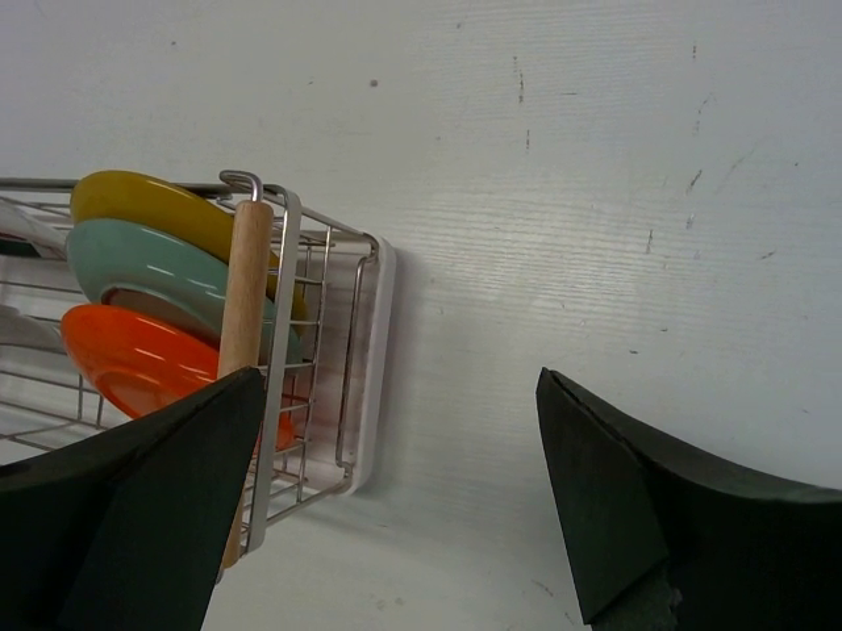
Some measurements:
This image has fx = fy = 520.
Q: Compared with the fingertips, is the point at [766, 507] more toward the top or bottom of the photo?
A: The point at [766, 507] is nearer the bottom of the photo than the fingertips.
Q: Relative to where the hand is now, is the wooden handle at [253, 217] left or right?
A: The wooden handle at [253, 217] is positioned to the gripper's left.
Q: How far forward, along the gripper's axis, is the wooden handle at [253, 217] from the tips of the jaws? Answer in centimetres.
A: Looking down the gripper's axis, the fingertips are behind the wooden handle at [253, 217] by 7.6 cm.
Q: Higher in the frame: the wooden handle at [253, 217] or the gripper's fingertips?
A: The wooden handle at [253, 217] is higher in the frame.
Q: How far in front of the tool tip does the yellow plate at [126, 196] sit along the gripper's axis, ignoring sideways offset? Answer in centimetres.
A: In the gripper's forward direction, the gap from the tips to the yellow plate at [126, 196] measures 12.9 cm.
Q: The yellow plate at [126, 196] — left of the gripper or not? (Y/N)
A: Y
